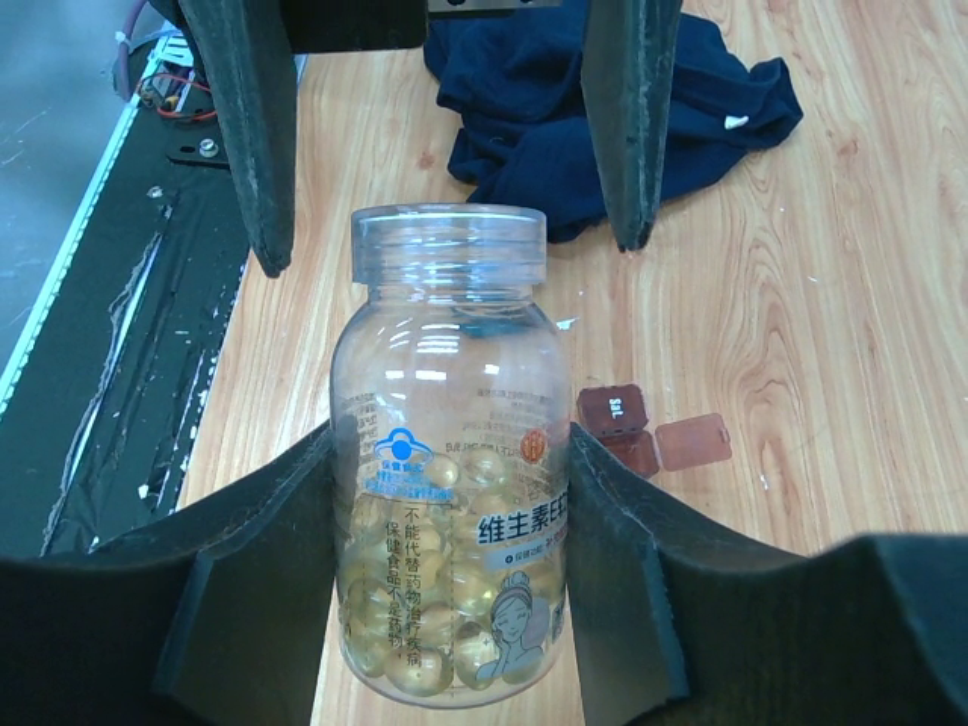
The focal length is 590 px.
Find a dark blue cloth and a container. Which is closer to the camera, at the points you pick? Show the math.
Dark blue cloth: pixel (508, 71), depth ≈ 43.4 cm
Container: pixel (448, 381), depth ≈ 10.1 cm
Comparison: 10.1 < 43.4
Closer: container
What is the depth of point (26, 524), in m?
0.327
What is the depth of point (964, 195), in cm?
47.2
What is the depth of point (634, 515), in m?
0.087
